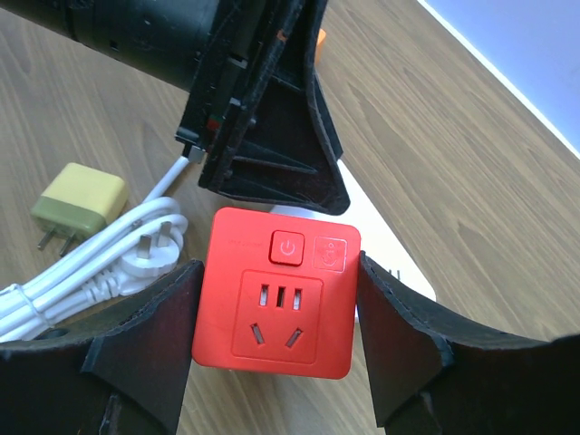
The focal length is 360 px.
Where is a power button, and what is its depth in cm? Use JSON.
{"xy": [286, 248], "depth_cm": 13.8}
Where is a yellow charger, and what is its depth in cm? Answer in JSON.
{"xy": [83, 199], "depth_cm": 23.3}
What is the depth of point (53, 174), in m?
0.260
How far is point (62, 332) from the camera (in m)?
0.078
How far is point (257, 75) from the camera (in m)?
0.142
